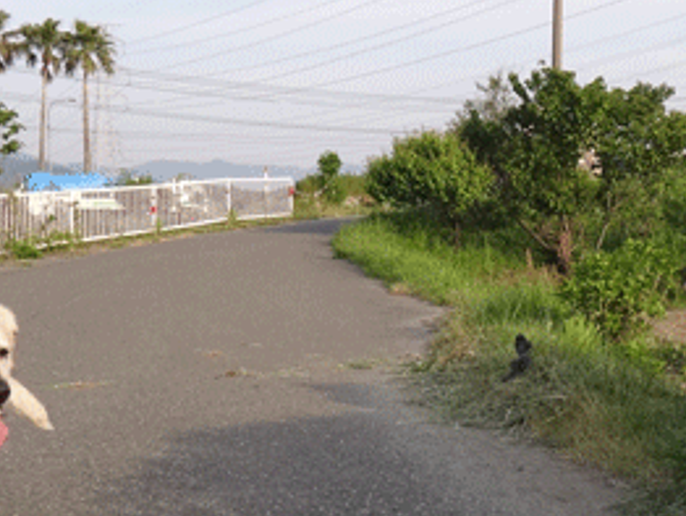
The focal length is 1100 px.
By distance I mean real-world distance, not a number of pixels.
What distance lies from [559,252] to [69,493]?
1342 cm

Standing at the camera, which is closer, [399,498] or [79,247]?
[399,498]

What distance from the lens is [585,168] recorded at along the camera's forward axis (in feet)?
58.7

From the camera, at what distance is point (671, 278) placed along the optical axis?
42.5 ft

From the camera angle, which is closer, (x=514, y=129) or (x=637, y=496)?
(x=637, y=496)

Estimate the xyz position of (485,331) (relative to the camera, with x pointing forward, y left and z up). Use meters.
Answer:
(10.15, -1.33, -0.68)

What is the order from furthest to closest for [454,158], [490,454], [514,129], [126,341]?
[454,158] → [514,129] → [126,341] → [490,454]

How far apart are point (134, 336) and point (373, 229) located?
49.8 ft

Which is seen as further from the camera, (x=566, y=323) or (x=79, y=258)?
(x=79, y=258)

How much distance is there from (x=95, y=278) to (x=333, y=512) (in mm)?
14240

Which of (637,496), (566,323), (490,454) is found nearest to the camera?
(637,496)

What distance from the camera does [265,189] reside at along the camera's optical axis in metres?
44.6

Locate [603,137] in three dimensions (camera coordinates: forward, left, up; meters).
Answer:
(17.18, -4.15, 1.92)

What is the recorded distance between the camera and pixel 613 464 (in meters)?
5.96

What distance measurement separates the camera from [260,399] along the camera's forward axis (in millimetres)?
8455

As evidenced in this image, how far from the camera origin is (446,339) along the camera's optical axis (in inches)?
404

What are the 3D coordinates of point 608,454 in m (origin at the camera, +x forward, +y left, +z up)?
(6.08, -1.48, -1.10)

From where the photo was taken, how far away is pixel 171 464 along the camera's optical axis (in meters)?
6.44

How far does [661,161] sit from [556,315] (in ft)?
23.1

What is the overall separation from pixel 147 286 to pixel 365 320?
5.48 meters

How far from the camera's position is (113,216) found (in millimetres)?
30463

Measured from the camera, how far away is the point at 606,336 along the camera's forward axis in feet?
35.0

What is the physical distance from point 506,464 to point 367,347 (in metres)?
4.92
